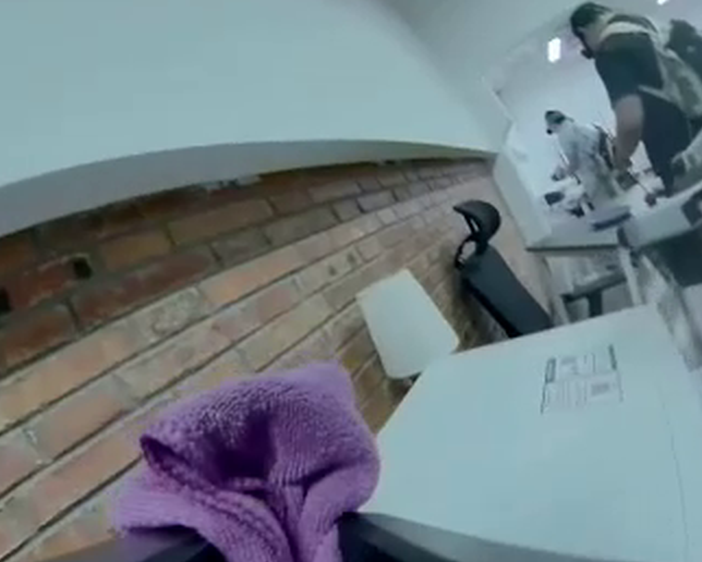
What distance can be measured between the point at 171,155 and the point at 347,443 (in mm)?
422

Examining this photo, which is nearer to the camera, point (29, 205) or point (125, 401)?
point (29, 205)

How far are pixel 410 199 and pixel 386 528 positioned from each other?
120.9cm

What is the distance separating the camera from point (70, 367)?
0.956ft

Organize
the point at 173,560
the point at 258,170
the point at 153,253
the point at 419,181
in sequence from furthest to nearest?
1. the point at 419,181
2. the point at 258,170
3. the point at 153,253
4. the point at 173,560

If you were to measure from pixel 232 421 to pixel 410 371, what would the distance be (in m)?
0.556

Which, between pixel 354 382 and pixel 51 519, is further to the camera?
pixel 354 382

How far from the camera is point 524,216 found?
2.804 m

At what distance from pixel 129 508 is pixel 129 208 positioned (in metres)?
0.498

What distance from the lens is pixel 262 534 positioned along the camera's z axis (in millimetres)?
67

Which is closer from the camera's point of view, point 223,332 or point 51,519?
point 51,519

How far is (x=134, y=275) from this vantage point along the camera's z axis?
401 millimetres

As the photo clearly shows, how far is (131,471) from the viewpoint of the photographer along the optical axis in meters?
0.290

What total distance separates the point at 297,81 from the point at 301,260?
392 mm

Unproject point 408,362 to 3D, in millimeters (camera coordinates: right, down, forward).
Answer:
(109, 147, 600)

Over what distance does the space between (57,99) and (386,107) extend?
0.920 metres

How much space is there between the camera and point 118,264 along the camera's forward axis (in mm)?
389

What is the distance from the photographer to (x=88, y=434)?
0.896 ft

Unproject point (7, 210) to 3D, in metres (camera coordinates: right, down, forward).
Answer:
(-0.342, -0.096, 0.233)

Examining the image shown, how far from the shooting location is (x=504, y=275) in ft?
4.232

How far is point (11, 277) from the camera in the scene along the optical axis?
10.87 inches

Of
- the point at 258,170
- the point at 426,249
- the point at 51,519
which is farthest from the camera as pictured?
the point at 426,249

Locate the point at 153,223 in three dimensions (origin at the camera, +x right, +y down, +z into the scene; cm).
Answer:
(-29.6, -10.1, 45.6)
